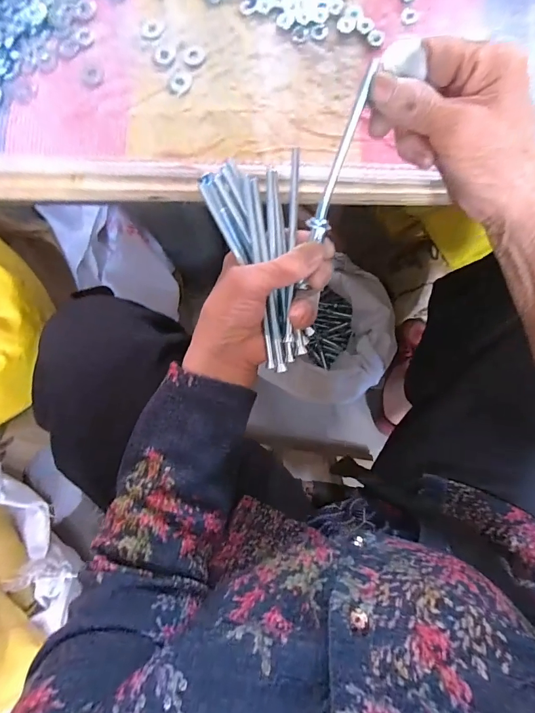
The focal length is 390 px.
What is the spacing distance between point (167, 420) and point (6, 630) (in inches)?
13.76

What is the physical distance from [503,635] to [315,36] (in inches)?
18.13

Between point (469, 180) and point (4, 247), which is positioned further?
point (4, 247)

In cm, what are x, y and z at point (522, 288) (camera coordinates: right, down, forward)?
(17.1, -4.6, 25.9)

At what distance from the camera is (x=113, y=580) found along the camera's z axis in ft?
0.922

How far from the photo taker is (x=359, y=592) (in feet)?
0.768

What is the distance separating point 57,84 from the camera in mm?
344

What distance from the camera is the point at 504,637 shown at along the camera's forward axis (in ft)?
0.672

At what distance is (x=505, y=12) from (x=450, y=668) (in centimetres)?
50.0

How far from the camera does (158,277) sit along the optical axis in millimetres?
623

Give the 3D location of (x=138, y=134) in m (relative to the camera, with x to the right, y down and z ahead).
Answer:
(-0.112, -0.192, 0.335)

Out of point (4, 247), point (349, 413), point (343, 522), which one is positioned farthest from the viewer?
point (349, 413)

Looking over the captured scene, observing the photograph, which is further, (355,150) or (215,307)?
(355,150)

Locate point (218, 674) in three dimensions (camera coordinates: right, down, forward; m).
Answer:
(-0.026, 0.166, 0.202)

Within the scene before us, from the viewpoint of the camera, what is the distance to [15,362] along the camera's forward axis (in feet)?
1.444

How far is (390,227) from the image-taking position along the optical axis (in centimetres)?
78.3

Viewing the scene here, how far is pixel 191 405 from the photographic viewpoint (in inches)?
11.75

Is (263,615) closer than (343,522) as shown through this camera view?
Yes

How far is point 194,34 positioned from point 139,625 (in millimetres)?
480

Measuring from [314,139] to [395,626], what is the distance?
0.357m

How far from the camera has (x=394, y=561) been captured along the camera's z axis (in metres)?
0.258

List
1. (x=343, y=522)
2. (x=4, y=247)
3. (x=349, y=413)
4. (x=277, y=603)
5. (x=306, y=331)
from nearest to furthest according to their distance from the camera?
1. (x=277, y=603)
2. (x=306, y=331)
3. (x=343, y=522)
4. (x=4, y=247)
5. (x=349, y=413)

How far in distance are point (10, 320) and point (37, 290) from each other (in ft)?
0.193
